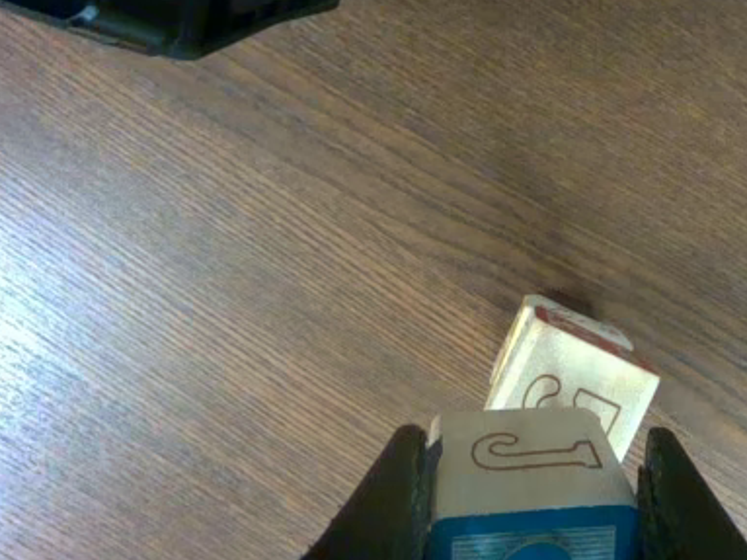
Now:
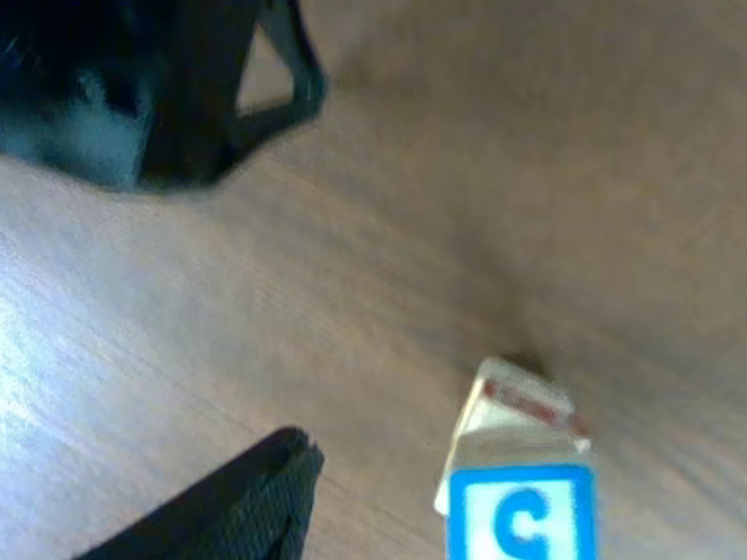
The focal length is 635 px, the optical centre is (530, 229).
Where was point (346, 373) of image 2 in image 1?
[372, 306]
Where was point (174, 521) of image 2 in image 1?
on the gripper
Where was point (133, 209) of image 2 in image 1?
[138, 120]
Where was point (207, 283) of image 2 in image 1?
[221, 204]
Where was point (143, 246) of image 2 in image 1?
[151, 162]
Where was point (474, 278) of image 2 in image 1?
[516, 204]
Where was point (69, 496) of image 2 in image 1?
[77, 429]
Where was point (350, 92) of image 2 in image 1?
out of view
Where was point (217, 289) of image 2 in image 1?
[232, 211]
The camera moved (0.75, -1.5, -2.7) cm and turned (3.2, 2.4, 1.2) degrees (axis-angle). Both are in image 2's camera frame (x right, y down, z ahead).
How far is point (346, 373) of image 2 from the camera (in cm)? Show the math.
Match in image 1: (372, 306)
Lens distortion: small
Corrected for the turn = (372, 306) rotated by (-3.2, -2.4, -1.2) degrees = (344, 347)
Parallax in y = 347 − 373 = -26 px
Pixels from centre = 347 − 229 = 118 px
Depth = (focal length × move down − pixels from centre × move ahead) / parallax = (635 × (-1.5) − 118 × (-2.7)) / (-26) = (-952.5 − (-318.6)) / (-26) = -633.9 / (-26) = 24.4 cm
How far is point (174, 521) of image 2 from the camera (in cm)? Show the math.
Match in image 1: it moves with the camera, so can't triangulate
Depth ≈ 6.4 cm
